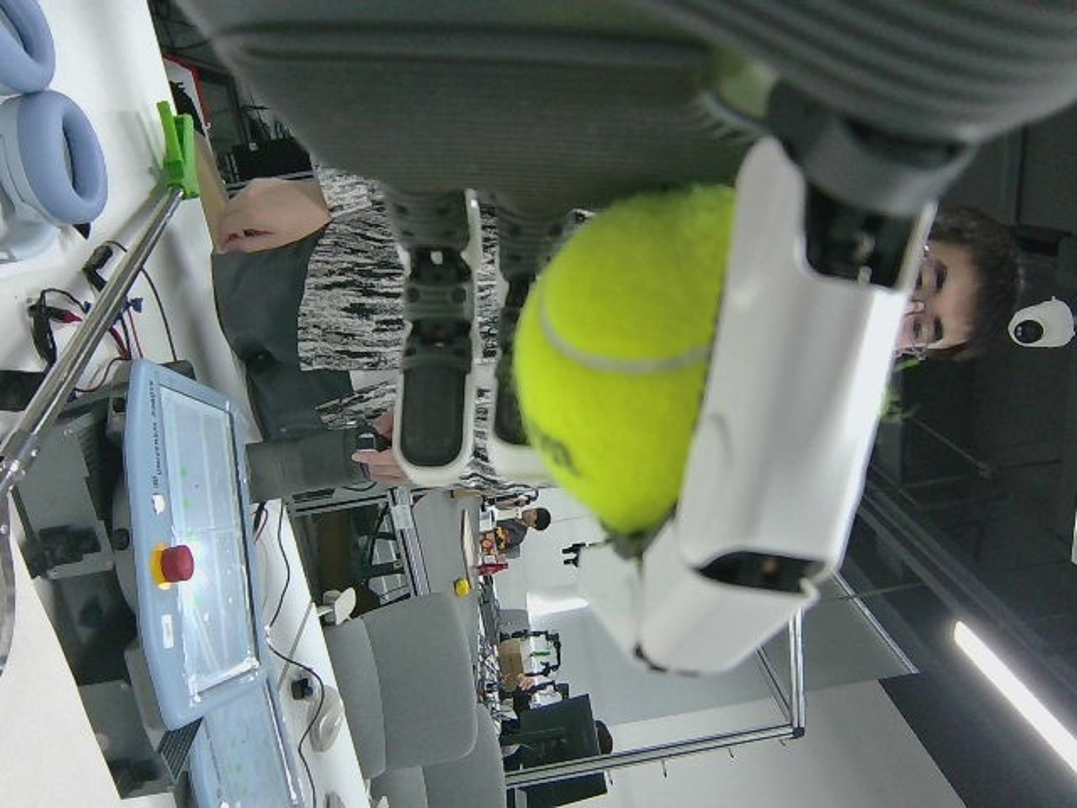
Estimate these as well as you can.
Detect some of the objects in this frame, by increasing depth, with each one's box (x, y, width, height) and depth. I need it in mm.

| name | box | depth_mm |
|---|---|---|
| metal rod | [0, 187, 183, 486] | 478 |
| blue ring | [0, 0, 56, 94] | 533 |
| blue ring | [17, 91, 91, 133] | 554 |
| blue control panel | [123, 360, 141, 369] | 702 |
| green plastic clip | [157, 101, 43, 98] | 989 |
| white computer mouse | [310, 687, 35, 65] | 1206 |
| gray office chair | [325, 593, 151, 185] | 2109 |

